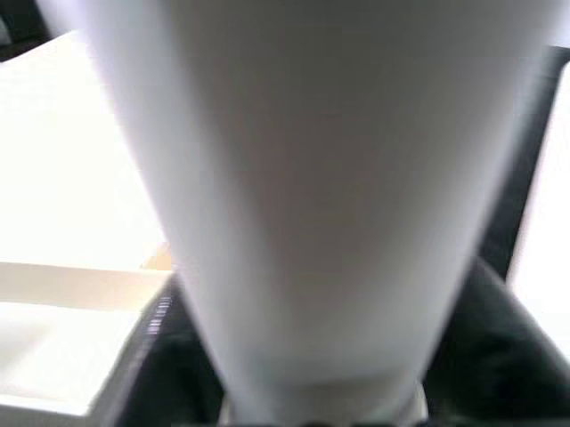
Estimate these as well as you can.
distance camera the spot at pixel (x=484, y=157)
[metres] 0.050
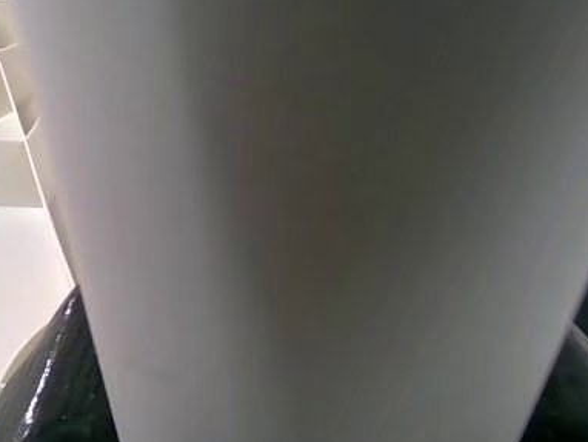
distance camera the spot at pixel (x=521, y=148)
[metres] 0.053
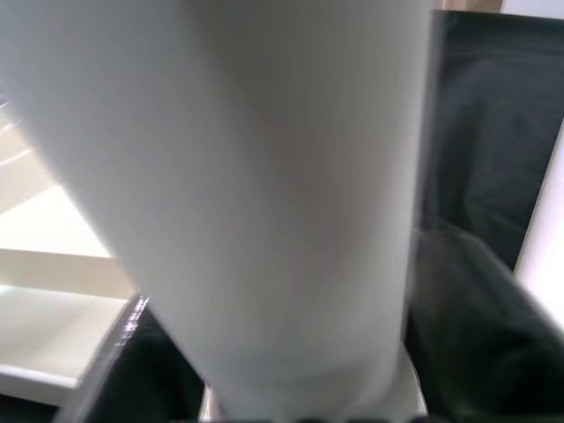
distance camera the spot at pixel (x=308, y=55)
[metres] 0.042
